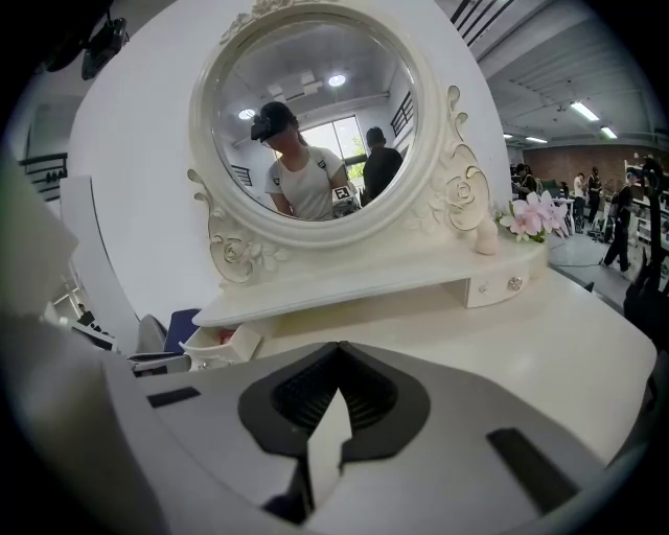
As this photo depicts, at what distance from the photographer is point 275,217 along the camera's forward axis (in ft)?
0.953

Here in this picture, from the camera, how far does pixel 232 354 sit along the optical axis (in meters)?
0.222

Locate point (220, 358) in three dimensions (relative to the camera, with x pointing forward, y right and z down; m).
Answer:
(0.220, -0.212, 0.167)

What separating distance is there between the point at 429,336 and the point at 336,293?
0.163m

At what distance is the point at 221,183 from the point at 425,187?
40.9 cm

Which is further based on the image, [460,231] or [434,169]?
[460,231]

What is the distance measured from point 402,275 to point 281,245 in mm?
244

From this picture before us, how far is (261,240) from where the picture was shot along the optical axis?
322 millimetres

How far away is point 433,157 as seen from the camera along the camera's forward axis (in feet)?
0.744

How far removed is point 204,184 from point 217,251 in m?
0.160

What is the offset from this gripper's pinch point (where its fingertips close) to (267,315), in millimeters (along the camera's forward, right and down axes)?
(133, -109, 28)

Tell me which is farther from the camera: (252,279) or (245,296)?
(252,279)

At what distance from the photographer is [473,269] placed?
0.188 metres

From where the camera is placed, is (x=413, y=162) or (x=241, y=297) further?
(x=241, y=297)

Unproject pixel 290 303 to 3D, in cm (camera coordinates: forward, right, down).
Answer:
(24.1, -7.6, 6.0)

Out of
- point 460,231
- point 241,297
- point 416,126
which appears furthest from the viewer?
point 241,297

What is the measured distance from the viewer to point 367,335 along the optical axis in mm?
257

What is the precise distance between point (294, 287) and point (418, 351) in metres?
0.240

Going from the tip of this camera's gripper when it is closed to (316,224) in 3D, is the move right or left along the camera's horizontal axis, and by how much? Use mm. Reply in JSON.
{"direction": "left", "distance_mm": 35}

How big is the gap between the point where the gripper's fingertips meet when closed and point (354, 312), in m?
0.216

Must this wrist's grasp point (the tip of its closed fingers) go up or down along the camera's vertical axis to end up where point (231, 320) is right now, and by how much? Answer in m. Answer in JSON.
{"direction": "down", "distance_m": 0.044}

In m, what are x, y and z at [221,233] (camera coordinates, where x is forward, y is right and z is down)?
(0.319, -0.276, -0.076)

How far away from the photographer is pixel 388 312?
0.291 m

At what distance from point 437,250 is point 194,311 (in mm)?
763

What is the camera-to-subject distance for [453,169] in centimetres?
23.4

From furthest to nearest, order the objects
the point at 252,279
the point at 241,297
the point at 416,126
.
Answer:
the point at 252,279 > the point at 241,297 > the point at 416,126

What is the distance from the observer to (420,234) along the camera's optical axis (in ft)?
0.968
